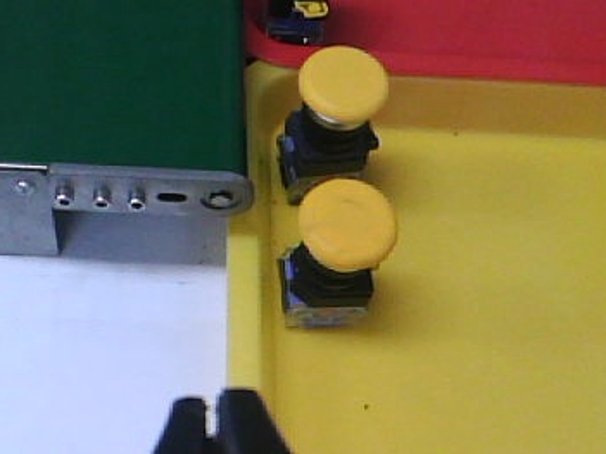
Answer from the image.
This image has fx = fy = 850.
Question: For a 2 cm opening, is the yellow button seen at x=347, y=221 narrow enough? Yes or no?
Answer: No.

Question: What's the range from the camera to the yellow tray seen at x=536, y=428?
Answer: From the look of it, the yellow tray seen at x=536, y=428 is 35.8 cm from the camera.

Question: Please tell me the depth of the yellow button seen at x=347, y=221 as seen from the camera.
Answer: The estimated depth of the yellow button seen at x=347, y=221 from the camera is 31.5 cm.

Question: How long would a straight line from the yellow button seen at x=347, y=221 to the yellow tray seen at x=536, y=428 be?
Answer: Measured point to point, the yellow button seen at x=347, y=221 and the yellow tray seen at x=536, y=428 are 12.9 cm apart.

